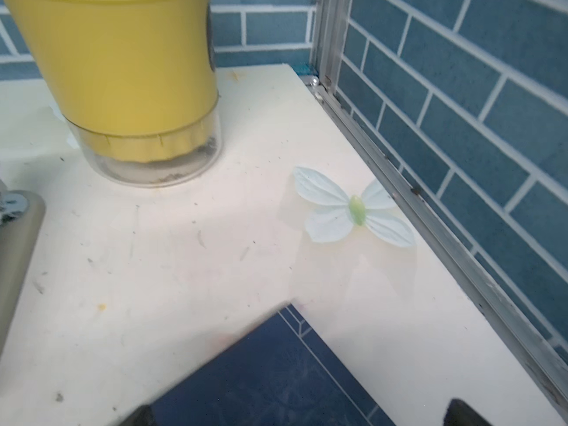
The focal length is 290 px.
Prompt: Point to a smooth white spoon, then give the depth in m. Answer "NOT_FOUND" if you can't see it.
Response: NOT_FOUND

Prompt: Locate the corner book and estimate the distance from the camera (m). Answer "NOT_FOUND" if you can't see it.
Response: (277, 405), 0.140 metres

